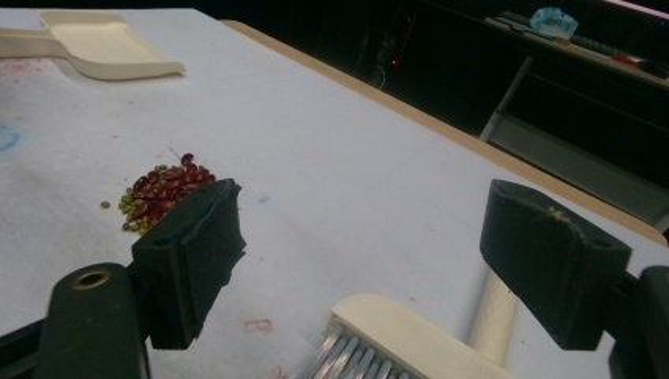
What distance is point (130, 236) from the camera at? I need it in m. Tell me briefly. Looking through the camera, point (130, 236) is about 0.210 meters away.
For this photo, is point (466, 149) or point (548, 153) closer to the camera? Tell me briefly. Between point (466, 149) and point (548, 153), the one that comes first in depth is point (466, 149).
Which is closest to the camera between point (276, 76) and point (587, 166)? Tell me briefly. Between point (276, 76) and point (587, 166), the one more in the foreground is point (276, 76).
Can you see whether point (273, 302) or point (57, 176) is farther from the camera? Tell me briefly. Between point (57, 176) and point (273, 302), the one that lies farther from the camera is point (57, 176).
